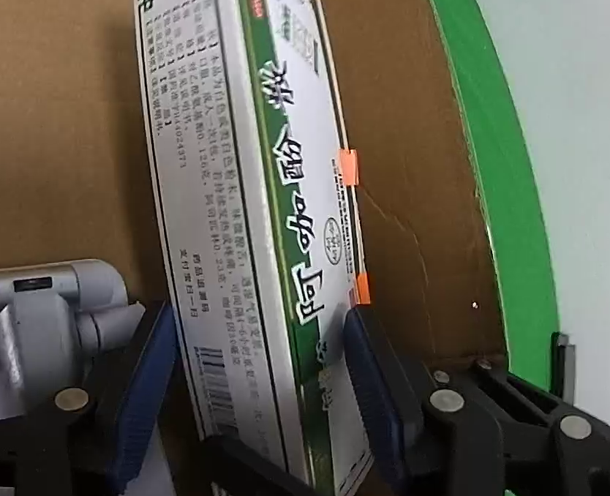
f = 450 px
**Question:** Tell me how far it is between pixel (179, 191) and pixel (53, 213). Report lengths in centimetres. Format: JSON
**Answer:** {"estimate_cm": 4.4}

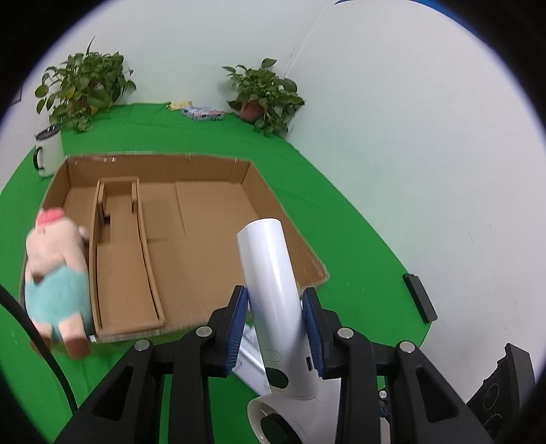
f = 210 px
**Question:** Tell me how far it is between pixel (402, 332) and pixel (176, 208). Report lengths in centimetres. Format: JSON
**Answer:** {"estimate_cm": 58.5}

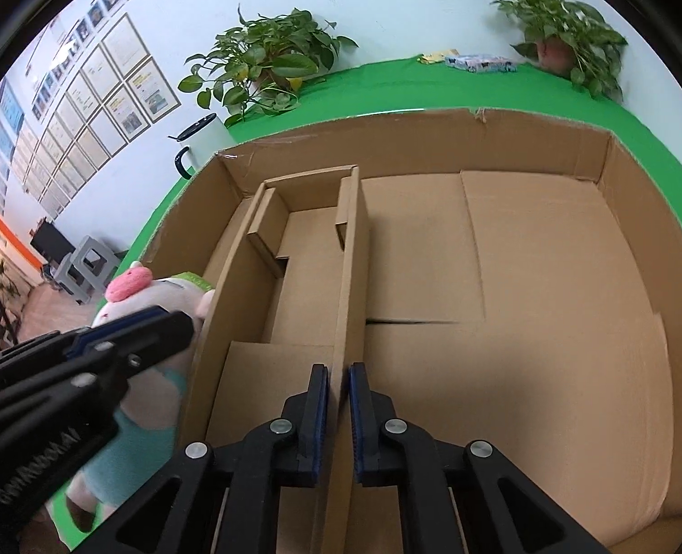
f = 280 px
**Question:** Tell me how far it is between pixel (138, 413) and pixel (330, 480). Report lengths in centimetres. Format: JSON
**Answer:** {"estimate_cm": 10.0}

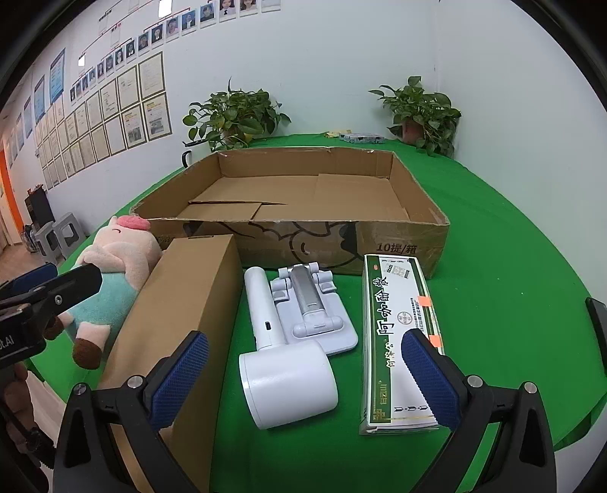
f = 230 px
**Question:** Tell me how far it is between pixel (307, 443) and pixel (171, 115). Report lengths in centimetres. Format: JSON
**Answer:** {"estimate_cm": 205.2}

